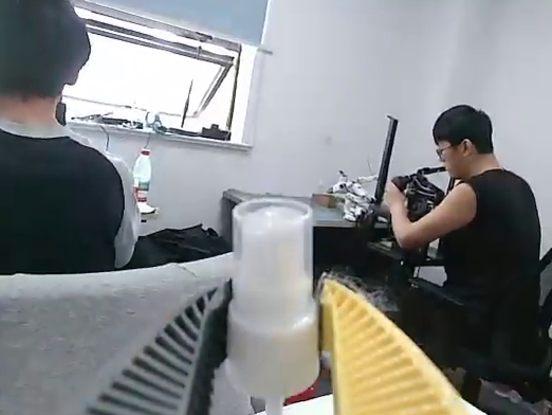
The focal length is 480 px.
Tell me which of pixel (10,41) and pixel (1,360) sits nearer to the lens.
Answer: pixel (1,360)
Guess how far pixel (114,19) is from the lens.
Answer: approximately 8.7 ft
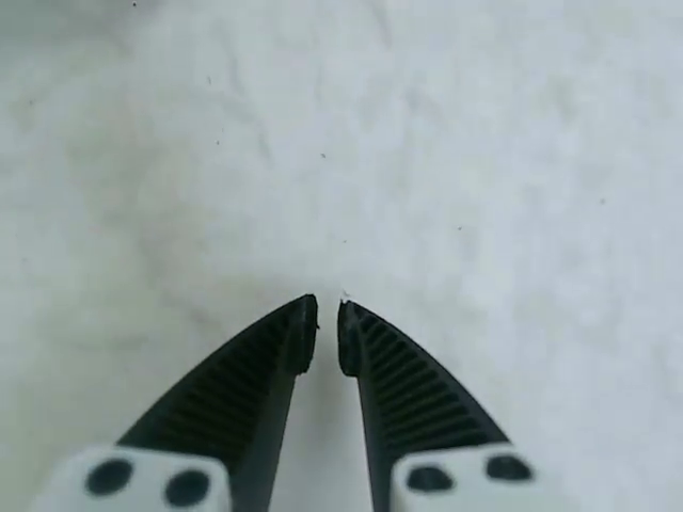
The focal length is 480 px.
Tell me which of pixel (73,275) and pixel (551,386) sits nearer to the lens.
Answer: pixel (551,386)
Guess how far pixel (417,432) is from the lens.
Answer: approximately 0.3 ft
